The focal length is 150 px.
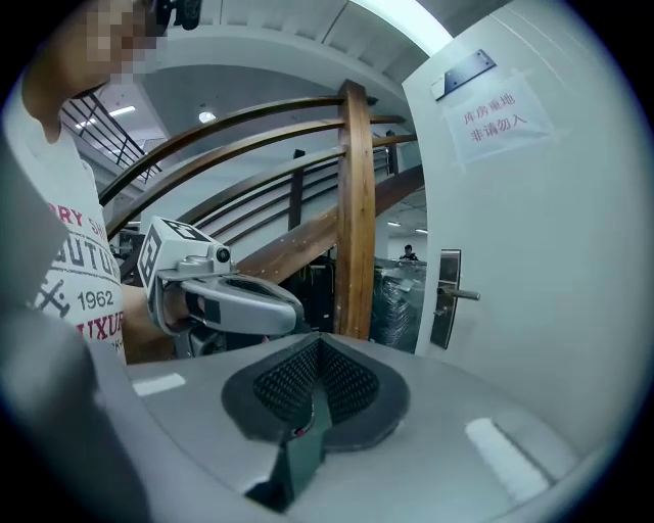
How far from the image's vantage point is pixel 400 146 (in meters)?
2.802

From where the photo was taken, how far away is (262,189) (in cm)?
189.7

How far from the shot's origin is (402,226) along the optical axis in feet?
12.079

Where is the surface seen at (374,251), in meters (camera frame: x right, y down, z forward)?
(0.262, -0.048, 0.811)

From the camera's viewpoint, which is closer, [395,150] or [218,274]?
[218,274]

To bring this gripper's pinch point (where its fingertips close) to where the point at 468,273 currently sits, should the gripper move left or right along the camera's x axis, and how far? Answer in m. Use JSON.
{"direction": "right", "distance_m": 0.442}

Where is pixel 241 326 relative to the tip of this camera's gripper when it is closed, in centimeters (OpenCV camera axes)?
(-5.7, -0.3, -0.3)

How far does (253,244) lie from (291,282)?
1049 millimetres

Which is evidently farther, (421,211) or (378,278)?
(421,211)

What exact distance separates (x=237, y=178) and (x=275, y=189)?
1.841 ft

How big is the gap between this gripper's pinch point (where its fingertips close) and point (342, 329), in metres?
0.773

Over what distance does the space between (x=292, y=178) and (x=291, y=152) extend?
1.554 ft

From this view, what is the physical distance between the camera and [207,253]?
0.513 feet

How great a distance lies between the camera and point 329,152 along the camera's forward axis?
729 mm

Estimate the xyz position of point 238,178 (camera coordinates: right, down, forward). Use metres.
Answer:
(-1.207, -1.141, 1.823)

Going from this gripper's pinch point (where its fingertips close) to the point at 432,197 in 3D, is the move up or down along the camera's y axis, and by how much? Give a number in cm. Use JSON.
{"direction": "up", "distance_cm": 28.6}

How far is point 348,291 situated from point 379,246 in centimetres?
232.5

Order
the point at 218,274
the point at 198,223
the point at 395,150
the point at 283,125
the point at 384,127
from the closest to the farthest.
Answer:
1. the point at 218,274
2. the point at 198,223
3. the point at 283,125
4. the point at 384,127
5. the point at 395,150

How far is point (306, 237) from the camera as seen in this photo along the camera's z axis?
80.5 centimetres

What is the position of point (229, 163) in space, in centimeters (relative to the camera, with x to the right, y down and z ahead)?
(-135.1, -135.7, 174.9)

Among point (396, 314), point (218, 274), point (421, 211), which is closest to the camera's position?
point (218, 274)

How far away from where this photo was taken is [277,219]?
2.039 meters

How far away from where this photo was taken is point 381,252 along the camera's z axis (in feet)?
9.493

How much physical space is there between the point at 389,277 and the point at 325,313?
0.658 metres

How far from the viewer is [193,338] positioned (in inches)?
4.49

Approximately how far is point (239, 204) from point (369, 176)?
1.712m

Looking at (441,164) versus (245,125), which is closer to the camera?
(441,164)
